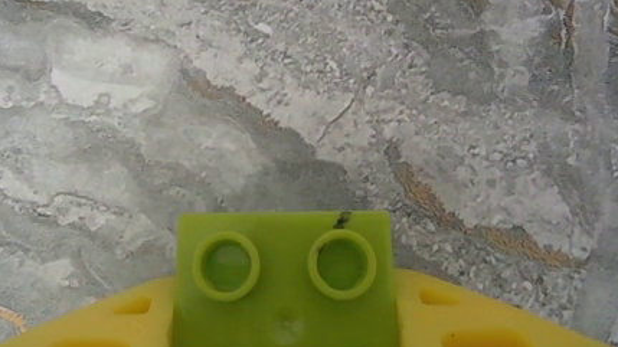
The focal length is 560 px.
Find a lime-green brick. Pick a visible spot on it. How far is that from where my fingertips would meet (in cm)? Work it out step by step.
Where the fingertips would meet: pixel (283, 304), depth ≈ 9.3 cm
Lime-green brick: pixel (285, 346), depth ≈ 7.6 cm
Forward = object depth − fingertip depth = 7.6 − 9.3 = -1.7 cm
Right of the fingertips ≈ 0.0 cm
Down from the fingertips ≈ -0.1 cm
Distance = √(forward² + right² + down²) = √((-1.7)² + 0.0² + (-0.1)²) = 1.7 cm
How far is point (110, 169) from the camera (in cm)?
10.5
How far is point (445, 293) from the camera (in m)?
0.082
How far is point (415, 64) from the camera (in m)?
0.108
